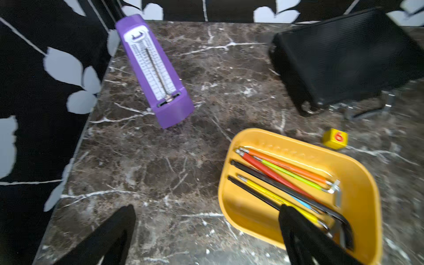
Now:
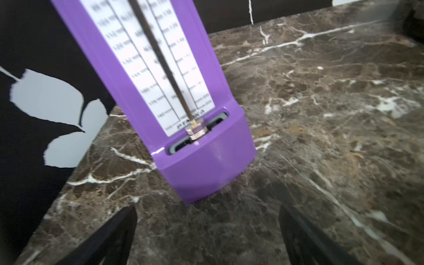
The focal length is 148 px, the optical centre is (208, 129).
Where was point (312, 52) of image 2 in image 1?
[230, 56]
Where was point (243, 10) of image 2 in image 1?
[200, 7]
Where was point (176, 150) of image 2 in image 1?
[160, 105]
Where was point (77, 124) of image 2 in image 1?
[80, 85]
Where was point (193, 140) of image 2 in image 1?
[167, 102]
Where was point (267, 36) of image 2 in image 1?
[211, 36]
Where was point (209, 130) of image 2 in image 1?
[173, 98]
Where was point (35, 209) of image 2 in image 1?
[68, 137]
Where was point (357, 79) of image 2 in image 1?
[242, 77]
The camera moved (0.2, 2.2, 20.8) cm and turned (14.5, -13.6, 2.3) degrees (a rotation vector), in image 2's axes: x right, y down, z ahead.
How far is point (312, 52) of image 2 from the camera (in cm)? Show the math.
Match in image 1: (230, 56)
Lens distortion: small, but non-square pixels can throw off triangulation
Depth by eye ≈ 23.0 cm
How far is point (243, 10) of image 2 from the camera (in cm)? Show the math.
Match in image 1: (200, 7)
Lens distortion: small, but non-square pixels can throw off triangulation
Depth by eye ≈ 33.2 cm
